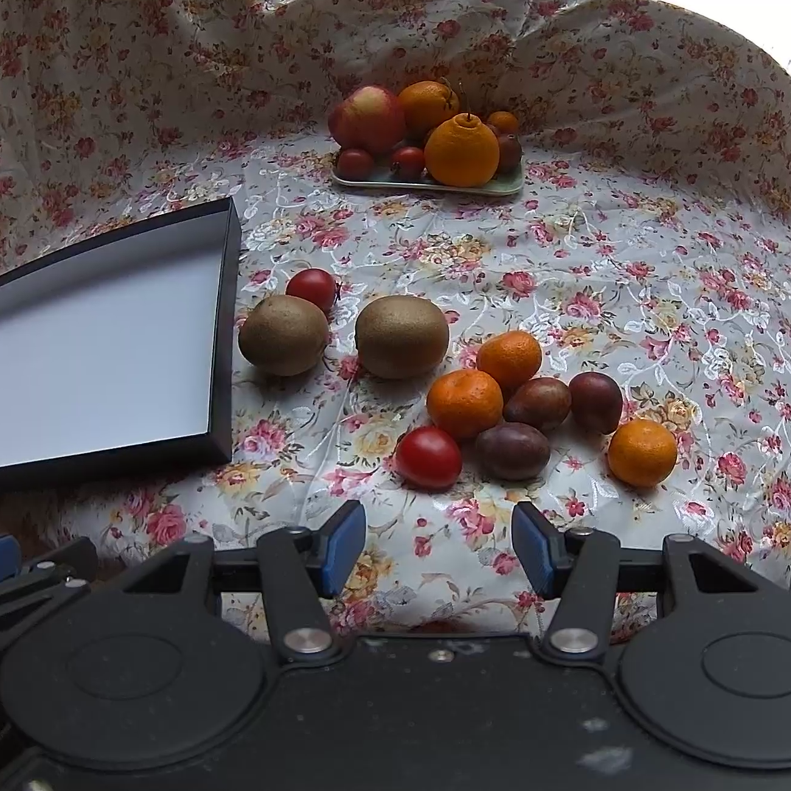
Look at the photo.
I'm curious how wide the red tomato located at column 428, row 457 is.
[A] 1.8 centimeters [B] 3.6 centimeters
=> B
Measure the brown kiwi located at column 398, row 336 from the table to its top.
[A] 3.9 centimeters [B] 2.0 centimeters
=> A
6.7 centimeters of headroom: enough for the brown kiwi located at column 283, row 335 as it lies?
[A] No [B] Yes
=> B
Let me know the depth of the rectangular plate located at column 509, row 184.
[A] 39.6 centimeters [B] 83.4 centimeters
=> A
